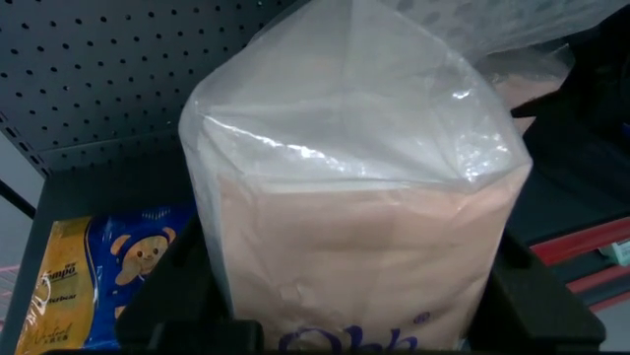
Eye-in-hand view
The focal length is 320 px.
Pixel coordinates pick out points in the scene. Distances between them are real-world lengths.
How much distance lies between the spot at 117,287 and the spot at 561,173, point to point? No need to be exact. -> In the real scene, the spot at 117,287 and the spot at 561,173 are separated by 63 cm, point to point.
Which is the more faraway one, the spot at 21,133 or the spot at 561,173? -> When the spot at 21,133 and the spot at 561,173 are compared by camera distance, the farther is the spot at 561,173.
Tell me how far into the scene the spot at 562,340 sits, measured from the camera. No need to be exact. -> The range from the camera to the spot at 562,340 is 7 cm.
